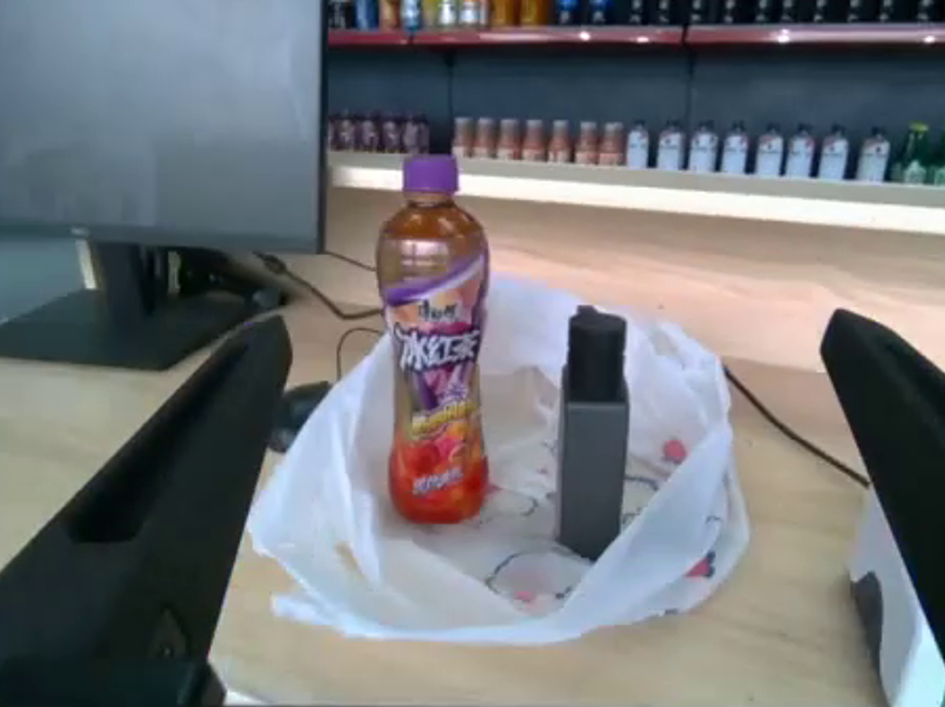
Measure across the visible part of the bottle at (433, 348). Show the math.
Actual size ≈ 21.0 cm
Edges: (433, 156), (433, 522)
Apparent size = 522 - 156 = 366 px
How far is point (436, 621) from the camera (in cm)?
30.8
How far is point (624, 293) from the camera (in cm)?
69.3
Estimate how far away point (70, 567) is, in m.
0.070
